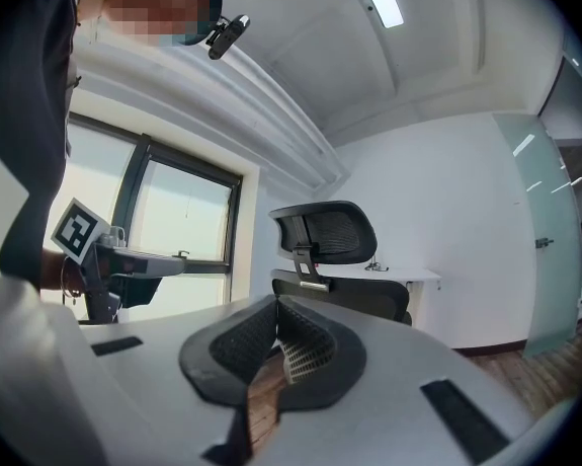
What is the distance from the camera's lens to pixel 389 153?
4.901 feet

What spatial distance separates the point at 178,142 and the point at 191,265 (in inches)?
37.18

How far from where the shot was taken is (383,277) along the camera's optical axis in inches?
45.82

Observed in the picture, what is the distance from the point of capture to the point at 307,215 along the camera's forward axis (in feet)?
1.307

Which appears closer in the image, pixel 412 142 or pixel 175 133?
pixel 175 133

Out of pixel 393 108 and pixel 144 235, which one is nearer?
pixel 144 235

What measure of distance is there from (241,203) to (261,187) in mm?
244

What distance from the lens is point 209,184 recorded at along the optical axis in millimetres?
1215

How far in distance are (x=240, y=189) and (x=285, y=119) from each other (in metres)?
0.759

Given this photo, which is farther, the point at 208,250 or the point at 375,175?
the point at 375,175

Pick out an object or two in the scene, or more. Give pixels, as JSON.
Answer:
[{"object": "desk", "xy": [407, 272]}]

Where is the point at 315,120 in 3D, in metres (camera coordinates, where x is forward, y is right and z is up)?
(2.121, 0.421, 1.833)

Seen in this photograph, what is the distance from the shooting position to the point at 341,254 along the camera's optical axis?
398 mm

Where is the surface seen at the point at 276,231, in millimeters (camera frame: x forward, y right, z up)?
(1410, -131, 14)

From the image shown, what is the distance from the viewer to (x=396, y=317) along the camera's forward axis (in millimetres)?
358

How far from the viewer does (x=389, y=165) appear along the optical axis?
1.490 m

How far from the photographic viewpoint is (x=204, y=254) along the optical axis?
3.813ft

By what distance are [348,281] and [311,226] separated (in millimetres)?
190
